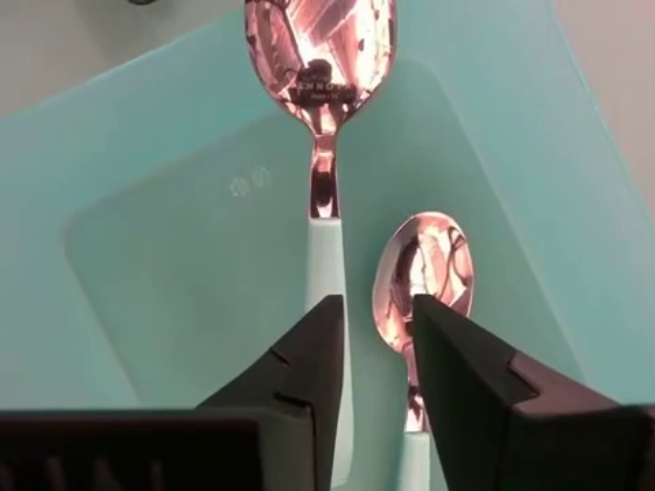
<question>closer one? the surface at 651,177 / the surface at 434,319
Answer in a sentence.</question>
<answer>The nearer one is the surface at 434,319.</answer>
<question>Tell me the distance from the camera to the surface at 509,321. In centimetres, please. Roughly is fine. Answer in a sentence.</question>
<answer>It's roughly 18 cm from the lens.</answer>
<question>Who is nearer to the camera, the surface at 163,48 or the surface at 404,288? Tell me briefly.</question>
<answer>Should be the surface at 404,288.</answer>
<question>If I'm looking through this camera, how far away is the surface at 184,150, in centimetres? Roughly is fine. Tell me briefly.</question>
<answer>18 cm, roughly.</answer>
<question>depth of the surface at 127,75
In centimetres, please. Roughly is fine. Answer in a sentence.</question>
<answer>It's 18 cm away.</answer>
